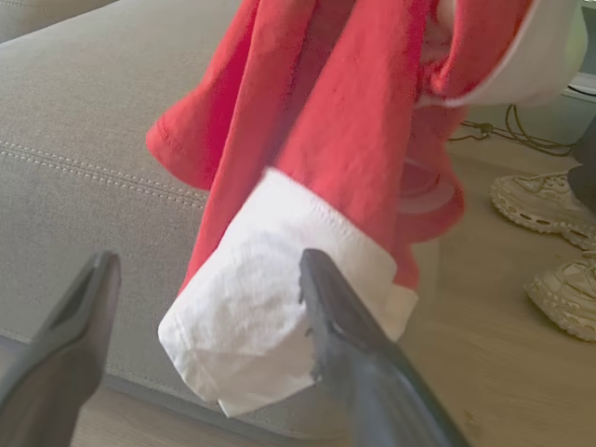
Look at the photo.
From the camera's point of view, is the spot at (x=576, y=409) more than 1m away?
no
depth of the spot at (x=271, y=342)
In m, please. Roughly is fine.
Around 0.20m.
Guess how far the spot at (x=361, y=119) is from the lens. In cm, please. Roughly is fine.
About 18cm from the camera.
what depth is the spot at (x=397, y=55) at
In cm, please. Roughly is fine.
About 17cm from the camera.
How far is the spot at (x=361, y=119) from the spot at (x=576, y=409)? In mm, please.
approx 741mm
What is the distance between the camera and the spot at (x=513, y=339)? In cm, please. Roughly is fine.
Depth: 82cm.
